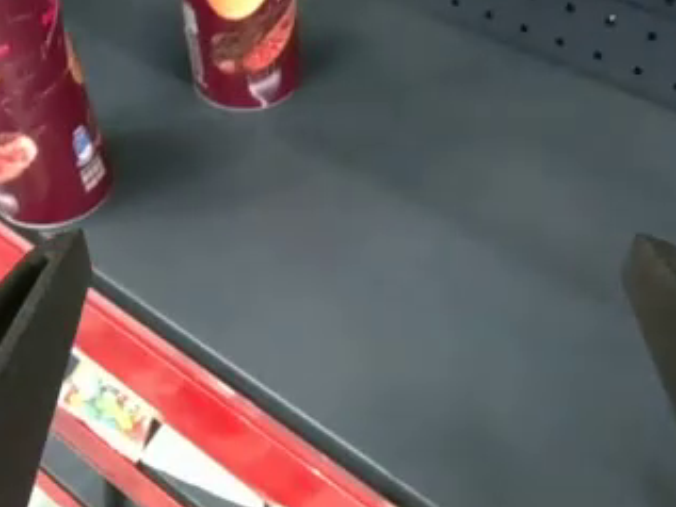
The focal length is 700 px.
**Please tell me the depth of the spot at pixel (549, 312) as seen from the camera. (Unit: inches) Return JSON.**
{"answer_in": 12.9}

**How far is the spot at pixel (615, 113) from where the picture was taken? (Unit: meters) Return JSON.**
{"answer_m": 0.414}

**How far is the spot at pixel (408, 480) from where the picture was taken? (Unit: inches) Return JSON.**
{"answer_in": 10.8}

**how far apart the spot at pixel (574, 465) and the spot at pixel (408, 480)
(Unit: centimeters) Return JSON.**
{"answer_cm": 6.7}

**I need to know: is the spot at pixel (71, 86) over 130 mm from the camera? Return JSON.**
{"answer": true}

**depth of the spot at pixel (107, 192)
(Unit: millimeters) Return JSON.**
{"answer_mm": 368}

